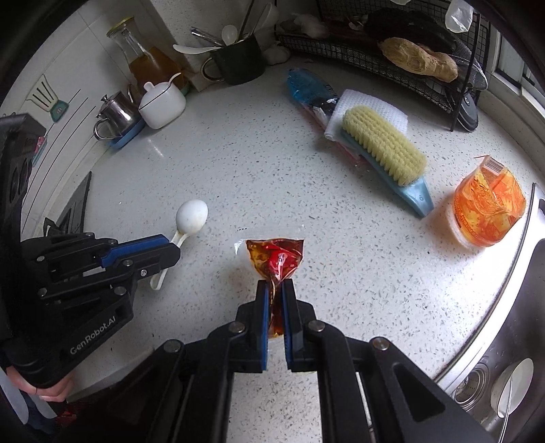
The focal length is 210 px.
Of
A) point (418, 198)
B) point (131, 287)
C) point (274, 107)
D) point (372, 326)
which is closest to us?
point (131, 287)

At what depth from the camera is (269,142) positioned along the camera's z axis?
239 mm

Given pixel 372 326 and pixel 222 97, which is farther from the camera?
pixel 222 97

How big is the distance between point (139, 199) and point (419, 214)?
0.359 meters

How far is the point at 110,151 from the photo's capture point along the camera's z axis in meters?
0.400

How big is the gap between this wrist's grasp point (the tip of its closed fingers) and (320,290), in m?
0.048

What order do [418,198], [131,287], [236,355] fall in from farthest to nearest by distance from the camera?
[418,198] > [131,287] > [236,355]

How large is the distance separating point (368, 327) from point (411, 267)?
0.062m

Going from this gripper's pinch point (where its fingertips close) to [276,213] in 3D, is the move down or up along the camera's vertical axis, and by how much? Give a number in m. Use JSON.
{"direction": "up", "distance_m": 0.053}

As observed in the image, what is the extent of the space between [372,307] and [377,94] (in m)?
0.302

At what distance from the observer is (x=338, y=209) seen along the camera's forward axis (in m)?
0.182

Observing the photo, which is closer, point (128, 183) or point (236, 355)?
point (236, 355)

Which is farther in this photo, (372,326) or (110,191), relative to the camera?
(110,191)

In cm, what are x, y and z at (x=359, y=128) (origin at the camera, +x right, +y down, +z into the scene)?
(8.4, -10.2, 17.2)

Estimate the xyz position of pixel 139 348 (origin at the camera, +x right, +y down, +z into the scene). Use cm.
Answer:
(-15.6, 13.5, 17.1)

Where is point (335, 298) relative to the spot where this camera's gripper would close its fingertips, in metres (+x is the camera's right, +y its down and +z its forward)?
(0.048, 0.017, 0.023)

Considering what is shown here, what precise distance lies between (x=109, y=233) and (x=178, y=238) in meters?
0.199

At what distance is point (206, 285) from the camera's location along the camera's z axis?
18.3cm

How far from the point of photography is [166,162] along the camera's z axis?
0.926ft

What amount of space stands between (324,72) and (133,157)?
41.2cm

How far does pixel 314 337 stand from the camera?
2.63 inches

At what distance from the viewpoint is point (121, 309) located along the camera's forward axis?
8.0 cm

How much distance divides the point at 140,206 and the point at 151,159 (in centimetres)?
10.1

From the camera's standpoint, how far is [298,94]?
0.250 m

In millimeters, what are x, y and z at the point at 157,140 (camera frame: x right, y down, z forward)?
(-228, -176, 325)

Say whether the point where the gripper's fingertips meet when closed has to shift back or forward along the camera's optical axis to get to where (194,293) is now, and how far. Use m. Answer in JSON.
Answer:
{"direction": "forward", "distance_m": 0.054}

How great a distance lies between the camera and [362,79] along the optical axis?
0.868ft
